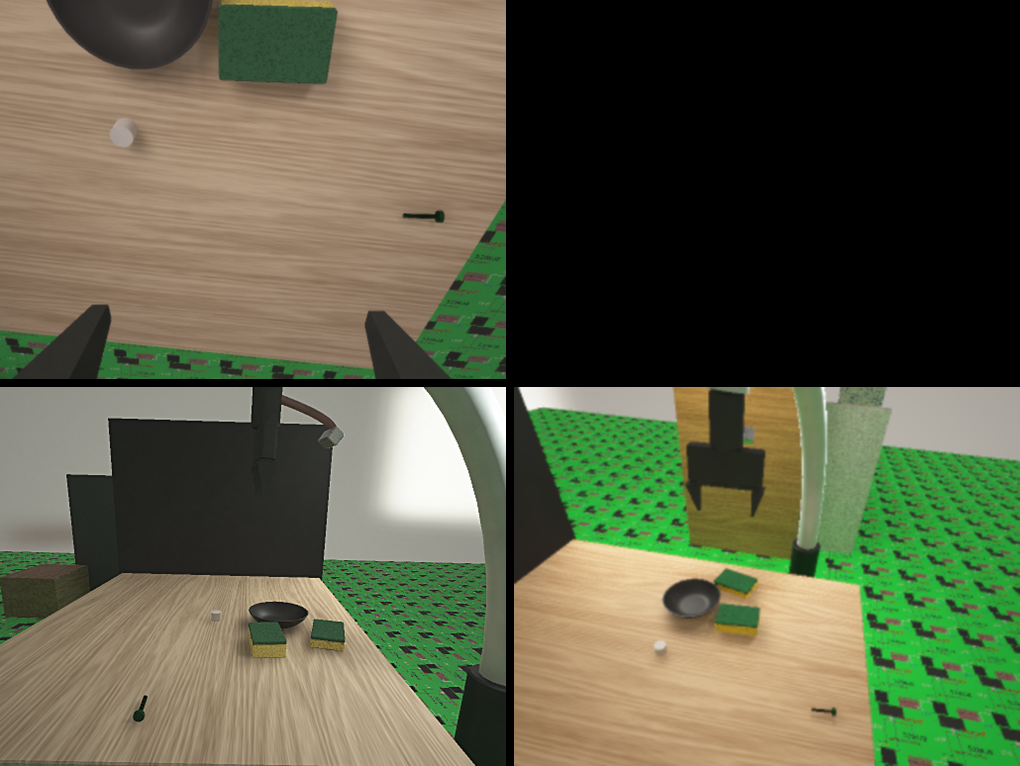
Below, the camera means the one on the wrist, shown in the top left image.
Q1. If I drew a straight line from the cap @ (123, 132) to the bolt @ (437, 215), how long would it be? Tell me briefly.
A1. A string stretched from the cap @ (123, 132) to the bolt @ (437, 215) would measure 36.3 centimeters.

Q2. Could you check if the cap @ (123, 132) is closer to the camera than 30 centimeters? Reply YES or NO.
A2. NO.

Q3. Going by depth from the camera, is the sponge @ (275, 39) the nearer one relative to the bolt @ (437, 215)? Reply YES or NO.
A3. YES.

